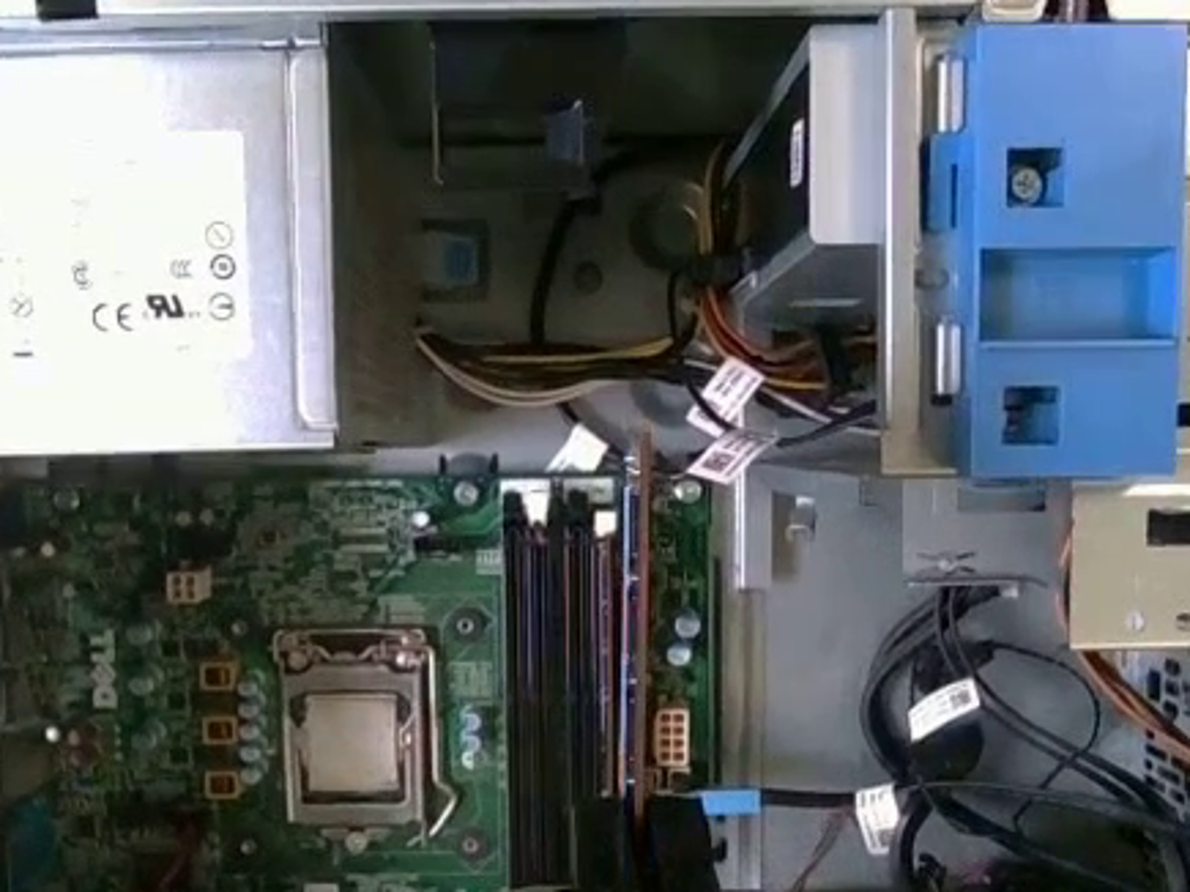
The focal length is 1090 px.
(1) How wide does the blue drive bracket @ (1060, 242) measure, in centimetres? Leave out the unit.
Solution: 4.6
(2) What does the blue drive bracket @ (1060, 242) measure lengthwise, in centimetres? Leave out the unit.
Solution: 8.2
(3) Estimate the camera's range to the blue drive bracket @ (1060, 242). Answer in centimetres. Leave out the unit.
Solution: 19.6
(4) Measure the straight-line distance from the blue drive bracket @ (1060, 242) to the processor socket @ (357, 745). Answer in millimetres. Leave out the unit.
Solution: 256
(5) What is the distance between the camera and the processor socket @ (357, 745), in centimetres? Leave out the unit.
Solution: 35.7
